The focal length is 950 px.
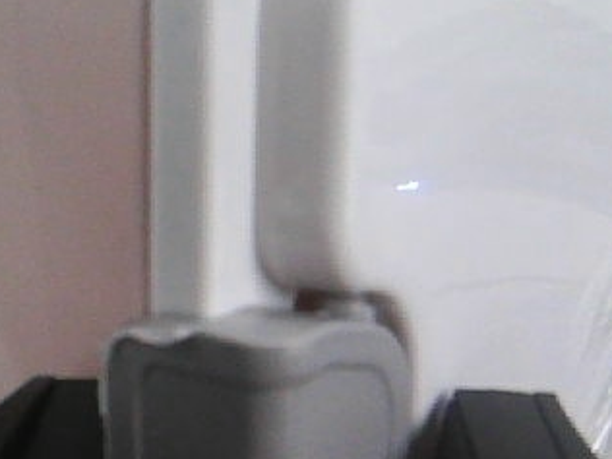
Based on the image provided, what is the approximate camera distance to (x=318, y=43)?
0.091m

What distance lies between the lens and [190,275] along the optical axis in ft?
0.308

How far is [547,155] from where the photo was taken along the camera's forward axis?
0.131m

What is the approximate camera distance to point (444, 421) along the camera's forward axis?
0.358 ft

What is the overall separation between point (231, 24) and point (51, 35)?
20 mm

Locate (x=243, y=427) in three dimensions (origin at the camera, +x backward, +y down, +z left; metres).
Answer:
(-0.084, 0.018, 0.006)

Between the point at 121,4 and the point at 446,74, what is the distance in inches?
1.44

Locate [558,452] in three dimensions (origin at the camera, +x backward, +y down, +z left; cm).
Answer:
(-9.7, 2.2, -2.5)

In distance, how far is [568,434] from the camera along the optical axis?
0.100 metres

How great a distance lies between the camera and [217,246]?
0.308 ft

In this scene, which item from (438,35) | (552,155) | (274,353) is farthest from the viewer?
(552,155)

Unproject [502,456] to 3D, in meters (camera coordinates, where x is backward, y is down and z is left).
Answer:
(-0.095, 0.023, -0.019)

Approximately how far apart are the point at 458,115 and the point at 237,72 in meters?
0.030

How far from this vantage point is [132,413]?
0.090m

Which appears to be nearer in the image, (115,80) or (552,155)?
(115,80)

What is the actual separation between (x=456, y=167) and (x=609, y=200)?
5.2cm

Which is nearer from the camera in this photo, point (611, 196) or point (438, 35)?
point (438, 35)

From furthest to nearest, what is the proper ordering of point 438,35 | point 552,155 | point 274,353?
point 552,155, point 438,35, point 274,353

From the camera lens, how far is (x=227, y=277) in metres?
0.095

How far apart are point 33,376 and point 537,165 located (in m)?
0.071

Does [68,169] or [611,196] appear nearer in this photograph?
[68,169]

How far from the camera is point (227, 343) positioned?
0.084m

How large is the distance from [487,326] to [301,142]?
0.147 feet
